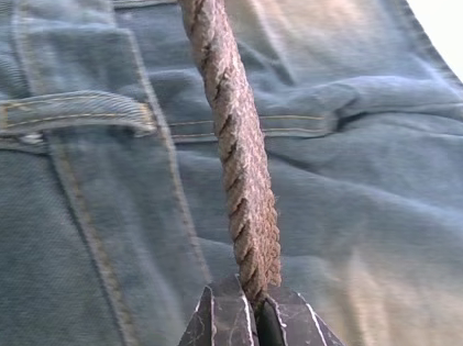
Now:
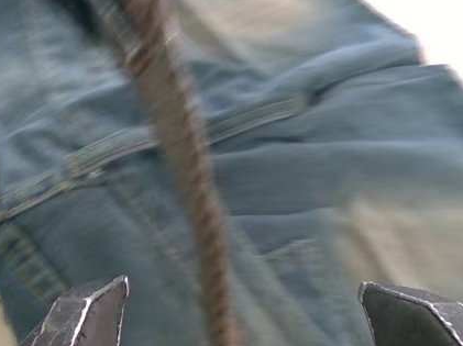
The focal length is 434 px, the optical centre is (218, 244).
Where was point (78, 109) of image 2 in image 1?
[42, 44]
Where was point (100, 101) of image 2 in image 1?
[77, 44]
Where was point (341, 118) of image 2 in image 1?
[363, 155]
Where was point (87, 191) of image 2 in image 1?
[14, 158]
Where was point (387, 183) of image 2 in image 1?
[393, 248]
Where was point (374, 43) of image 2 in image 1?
[423, 82]
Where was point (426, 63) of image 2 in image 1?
out of view
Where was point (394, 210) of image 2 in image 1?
[392, 281]
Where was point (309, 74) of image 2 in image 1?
[342, 92]
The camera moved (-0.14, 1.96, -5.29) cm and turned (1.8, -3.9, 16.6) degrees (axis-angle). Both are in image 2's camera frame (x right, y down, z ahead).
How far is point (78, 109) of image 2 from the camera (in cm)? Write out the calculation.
Same point in image 1: (42, 44)
Lens distortion: small
Without the rotation = (42, 44) rotated by (-1.8, 3.9, -16.6) degrees = (32, 117)
Disparity in x = 32 - 78 = -46 px
Pixels from centre = 32 - 218 = -186 px
Depth = (focal length * move right - pixels from centre * move ahead) / disparity = (434 * (-0.14) - (-186) * (-5.29)) / (-46) = (-60.76 - 983.94) / (-46) = -1044.7 / (-46) = 22.7 cm
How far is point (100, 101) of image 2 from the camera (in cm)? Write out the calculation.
Same point in image 1: (77, 44)
Lens distortion: small
Without the rotation = (77, 44) rotated by (-1.8, 3.9, -16.6) degrees = (63, 107)
Disparity in x = 63 - 100 = -37 px
Pixels from centre = 63 - 218 = -155 px
Depth = (focal length * move right - pixels from centre * move ahead) / disparity = (434 * (-0.14) - (-155) * (-5.29)) / (-37) = (-60.76 - 819.95) / (-37) = -880.71 / (-37) = 23.8 cm
